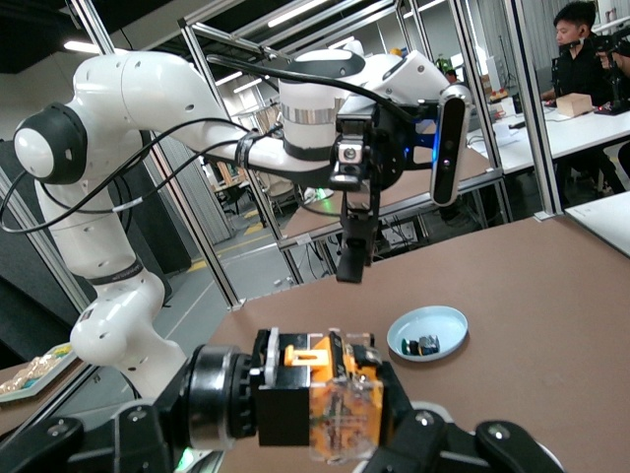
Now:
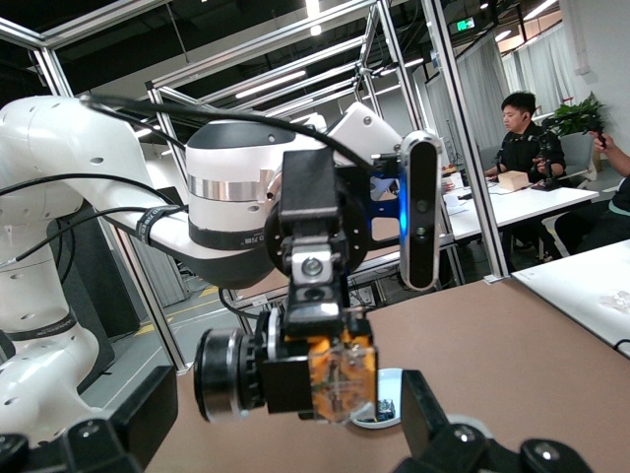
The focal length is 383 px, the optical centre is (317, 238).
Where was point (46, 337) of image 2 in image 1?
[120, 281]
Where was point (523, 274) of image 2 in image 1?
[578, 210]
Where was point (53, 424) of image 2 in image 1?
[138, 354]
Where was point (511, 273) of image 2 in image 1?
[564, 209]
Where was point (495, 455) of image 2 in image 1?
on the gripper
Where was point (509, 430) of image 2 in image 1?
[553, 366]
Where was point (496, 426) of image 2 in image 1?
[540, 362]
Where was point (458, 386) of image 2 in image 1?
[502, 324]
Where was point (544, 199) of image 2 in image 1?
[609, 125]
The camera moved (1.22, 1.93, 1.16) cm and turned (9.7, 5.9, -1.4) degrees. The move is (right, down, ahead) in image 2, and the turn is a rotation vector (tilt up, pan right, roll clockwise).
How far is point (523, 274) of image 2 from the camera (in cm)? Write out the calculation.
Match in image 1: (578, 210)
Lens distortion: small
Without the rotation = (578, 210) rotated by (-9.7, -5.9, 1.4) degrees = (524, 280)
Shift in y = 280 - 274 = 6 px, too small to triangulate
Estimated depth ~ 120.9 cm
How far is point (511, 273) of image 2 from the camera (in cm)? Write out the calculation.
Match in image 1: (564, 209)
Lens distortion: small
Without the rotation = (564, 209) rotated by (-9.7, -5.9, 1.4) degrees = (512, 279)
Shift in y = 279 - 273 = 6 px, too small to triangulate
Estimated depth ~ 124.3 cm
